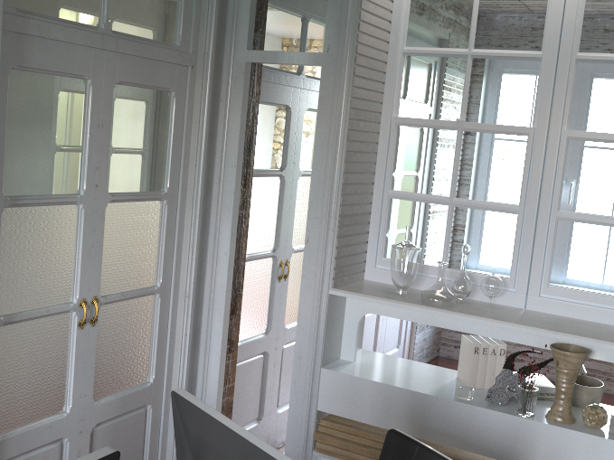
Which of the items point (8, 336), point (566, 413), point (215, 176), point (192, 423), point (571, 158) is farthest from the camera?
point (215, 176)

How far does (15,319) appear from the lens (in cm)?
276

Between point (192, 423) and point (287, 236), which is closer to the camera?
point (192, 423)

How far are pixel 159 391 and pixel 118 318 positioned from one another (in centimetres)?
48

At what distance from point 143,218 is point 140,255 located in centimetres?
16

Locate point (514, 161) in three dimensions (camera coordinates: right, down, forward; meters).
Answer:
(0.87, -0.29, 3.36)

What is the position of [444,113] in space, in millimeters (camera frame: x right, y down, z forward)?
(596, -506, 3483)

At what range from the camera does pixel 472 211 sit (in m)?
3.45

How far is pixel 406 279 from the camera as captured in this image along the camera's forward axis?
11.1 ft

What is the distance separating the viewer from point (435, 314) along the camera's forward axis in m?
3.19

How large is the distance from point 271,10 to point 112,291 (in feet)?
4.56

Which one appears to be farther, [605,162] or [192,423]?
[605,162]

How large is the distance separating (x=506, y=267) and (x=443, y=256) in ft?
0.90

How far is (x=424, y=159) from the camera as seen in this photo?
11.6 ft

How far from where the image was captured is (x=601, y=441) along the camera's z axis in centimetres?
292

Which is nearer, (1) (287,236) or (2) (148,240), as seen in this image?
(2) (148,240)

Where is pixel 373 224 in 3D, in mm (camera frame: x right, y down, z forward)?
(299, -25, 3642)

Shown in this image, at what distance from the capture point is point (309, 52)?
11.0 ft

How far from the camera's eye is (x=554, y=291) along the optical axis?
130 inches

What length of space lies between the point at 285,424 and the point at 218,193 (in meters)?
1.75

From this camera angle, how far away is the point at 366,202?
11.8 ft

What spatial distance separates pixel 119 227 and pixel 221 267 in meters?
0.60

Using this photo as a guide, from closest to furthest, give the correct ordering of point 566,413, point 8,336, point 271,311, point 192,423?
1. point 192,423
2. point 8,336
3. point 566,413
4. point 271,311
